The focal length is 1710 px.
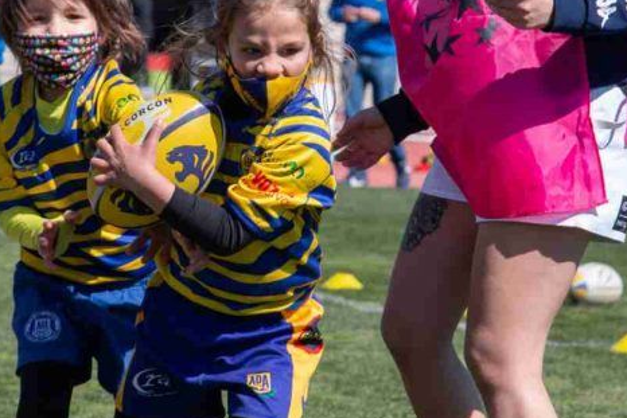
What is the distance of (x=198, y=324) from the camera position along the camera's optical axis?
4.00m

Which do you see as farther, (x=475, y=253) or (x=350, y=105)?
(x=350, y=105)

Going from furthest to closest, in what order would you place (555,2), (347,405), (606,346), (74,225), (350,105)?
(350,105)
(606,346)
(347,405)
(74,225)
(555,2)

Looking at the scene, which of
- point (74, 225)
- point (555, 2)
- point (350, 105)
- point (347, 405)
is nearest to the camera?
point (555, 2)

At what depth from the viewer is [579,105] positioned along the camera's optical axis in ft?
12.5

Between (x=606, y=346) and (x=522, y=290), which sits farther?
(x=606, y=346)

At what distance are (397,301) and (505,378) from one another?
1.54 feet

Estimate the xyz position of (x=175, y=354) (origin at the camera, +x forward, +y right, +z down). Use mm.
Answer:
(4017, -325, 342)

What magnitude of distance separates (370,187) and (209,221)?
12.9 metres

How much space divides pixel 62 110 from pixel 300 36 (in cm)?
77

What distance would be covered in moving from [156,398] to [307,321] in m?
0.41

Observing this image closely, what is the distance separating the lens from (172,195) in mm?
3723

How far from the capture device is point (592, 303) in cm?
955

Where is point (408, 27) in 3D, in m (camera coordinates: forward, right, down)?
(4.01, 0.22, -0.43)

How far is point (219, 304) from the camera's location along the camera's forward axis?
400cm

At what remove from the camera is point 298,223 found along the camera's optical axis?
3.98 metres

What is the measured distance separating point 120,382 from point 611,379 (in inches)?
138

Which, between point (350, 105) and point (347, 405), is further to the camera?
point (350, 105)

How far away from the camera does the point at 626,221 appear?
12.8 feet

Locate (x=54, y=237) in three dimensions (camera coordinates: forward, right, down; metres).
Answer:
(4.17, -0.63, 0.07)

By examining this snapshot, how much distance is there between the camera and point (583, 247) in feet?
12.9

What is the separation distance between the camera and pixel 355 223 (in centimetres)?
1347

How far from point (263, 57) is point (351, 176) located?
1303cm
